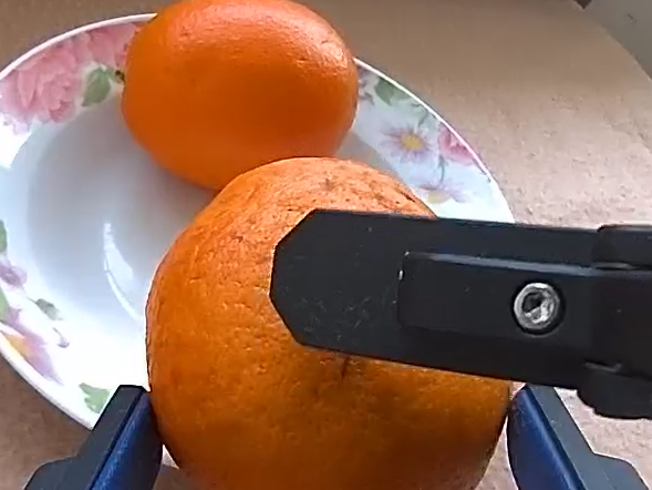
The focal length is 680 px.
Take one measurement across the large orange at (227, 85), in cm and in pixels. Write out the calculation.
Real size ≈ 7.3 cm
Opposite edges: (123, 117), (349, 49)
Apparent size = √((349 − 123)² + (117 − 49)²) = 236 px
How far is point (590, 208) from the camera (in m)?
0.30
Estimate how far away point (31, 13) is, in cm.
25.8
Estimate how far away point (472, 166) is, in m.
0.24
